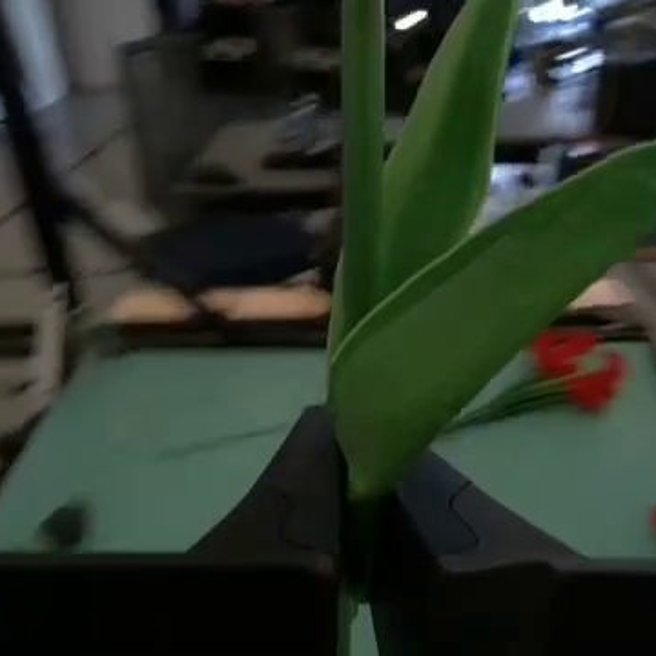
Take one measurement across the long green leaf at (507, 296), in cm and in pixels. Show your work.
Physical size: about 1.6 cm
Opposite edges: (457, 244), (540, 329)
Size in the image = sqrt((540 - 457)^2 + (329 - 244)^2) = 119 px
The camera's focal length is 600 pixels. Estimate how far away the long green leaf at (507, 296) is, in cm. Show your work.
Depth = focal length * physical size / size in the image = 600 * 1.6 / 119 = 8.1 cm
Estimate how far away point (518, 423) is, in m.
0.628
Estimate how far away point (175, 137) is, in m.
1.800
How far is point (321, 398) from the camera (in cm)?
67.9
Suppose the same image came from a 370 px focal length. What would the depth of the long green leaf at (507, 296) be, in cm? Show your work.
Depth = focal length * physical size / size in the image = 370 * 1.6 / 119 = 5.0 cm
